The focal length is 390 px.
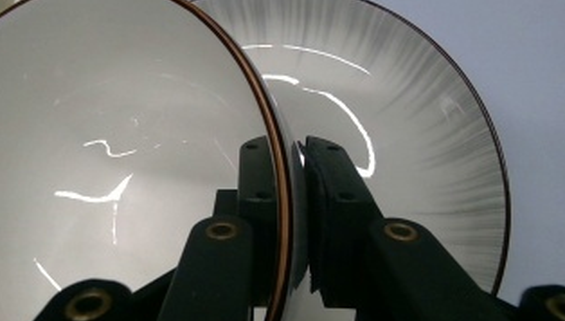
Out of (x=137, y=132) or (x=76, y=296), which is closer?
(x=76, y=296)

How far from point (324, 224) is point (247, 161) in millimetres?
26

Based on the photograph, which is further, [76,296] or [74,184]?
[74,184]

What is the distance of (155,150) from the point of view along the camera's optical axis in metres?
0.170

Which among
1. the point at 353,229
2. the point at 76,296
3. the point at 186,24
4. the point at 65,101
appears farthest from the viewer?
the point at 65,101

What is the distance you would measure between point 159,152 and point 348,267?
11.7 cm

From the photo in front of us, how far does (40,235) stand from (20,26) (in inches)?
3.63

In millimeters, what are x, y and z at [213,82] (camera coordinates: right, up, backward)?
(-26, 29, -144)

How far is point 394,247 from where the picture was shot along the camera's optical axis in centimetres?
6.7

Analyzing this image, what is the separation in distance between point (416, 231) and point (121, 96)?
0.436 feet

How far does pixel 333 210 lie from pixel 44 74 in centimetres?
13.6

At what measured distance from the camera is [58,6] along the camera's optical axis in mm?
121

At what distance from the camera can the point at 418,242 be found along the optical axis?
0.226 ft

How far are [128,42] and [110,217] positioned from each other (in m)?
0.083

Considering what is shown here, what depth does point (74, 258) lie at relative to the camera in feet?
0.562

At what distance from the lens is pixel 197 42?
12.5cm

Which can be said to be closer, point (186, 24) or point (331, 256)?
point (331, 256)

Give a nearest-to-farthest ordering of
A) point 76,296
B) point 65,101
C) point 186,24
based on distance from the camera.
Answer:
point 76,296 → point 186,24 → point 65,101

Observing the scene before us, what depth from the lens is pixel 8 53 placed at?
0.138 meters

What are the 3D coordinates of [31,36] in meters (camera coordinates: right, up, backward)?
(-0.090, 0.044, -0.133)

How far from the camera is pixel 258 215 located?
78 mm

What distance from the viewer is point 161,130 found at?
0.167 m

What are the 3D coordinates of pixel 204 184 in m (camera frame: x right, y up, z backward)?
(-0.035, -0.011, -0.170)
